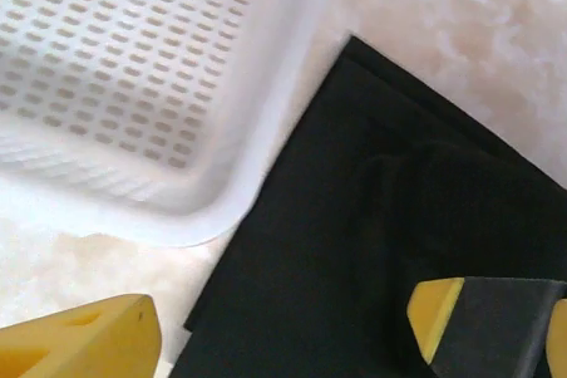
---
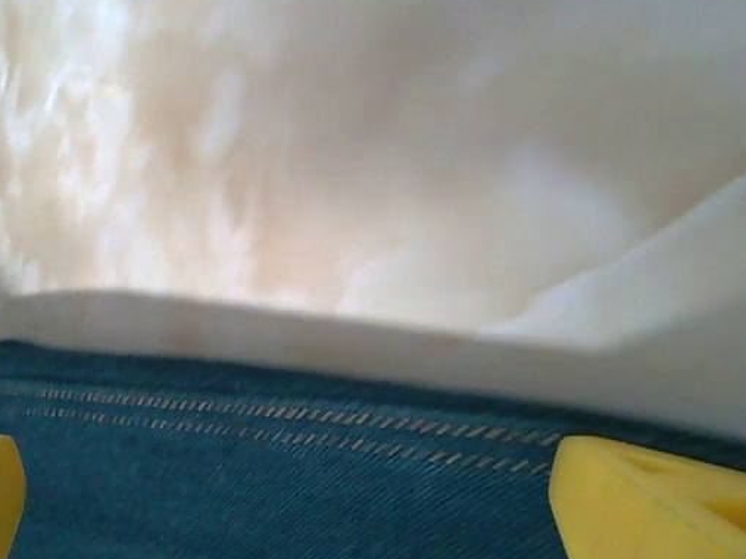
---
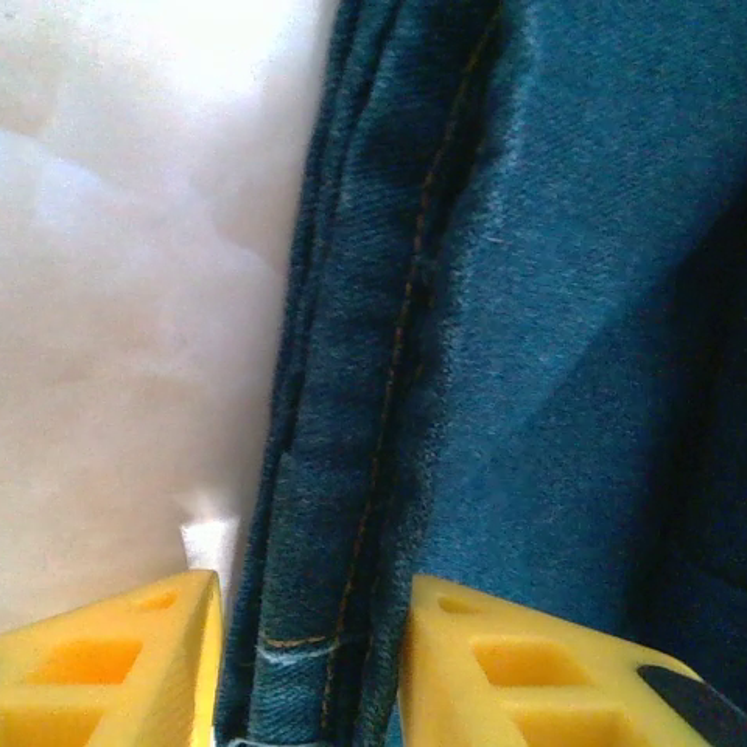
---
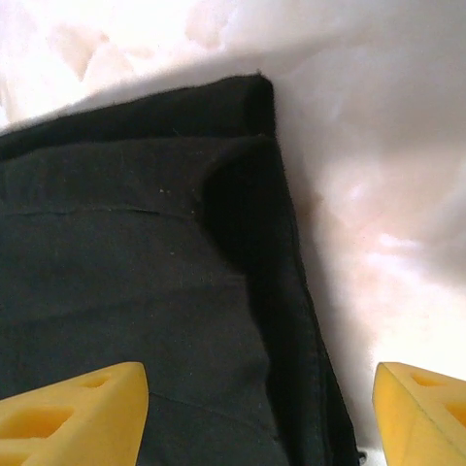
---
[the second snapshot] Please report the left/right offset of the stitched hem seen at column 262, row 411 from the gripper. Left 0.008 metres
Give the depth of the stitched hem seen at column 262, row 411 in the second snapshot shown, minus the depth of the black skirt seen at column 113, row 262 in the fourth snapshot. -0.051 metres
